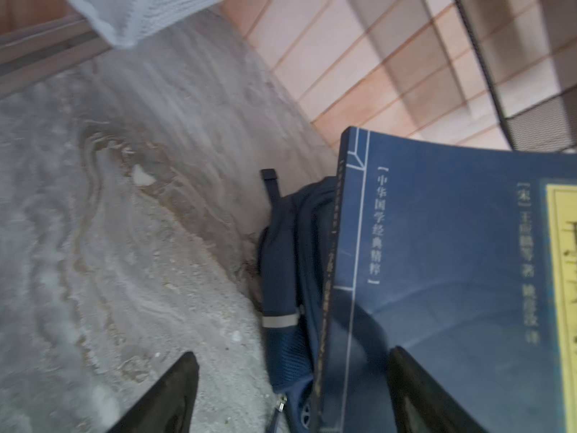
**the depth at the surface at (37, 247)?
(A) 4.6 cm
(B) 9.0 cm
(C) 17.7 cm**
C

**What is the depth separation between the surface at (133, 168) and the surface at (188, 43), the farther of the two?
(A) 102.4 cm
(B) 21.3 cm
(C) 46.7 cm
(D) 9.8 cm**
D

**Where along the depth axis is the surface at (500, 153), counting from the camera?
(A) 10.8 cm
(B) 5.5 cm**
A

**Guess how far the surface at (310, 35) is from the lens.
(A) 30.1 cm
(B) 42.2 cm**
B

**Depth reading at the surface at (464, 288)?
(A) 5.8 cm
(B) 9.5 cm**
B

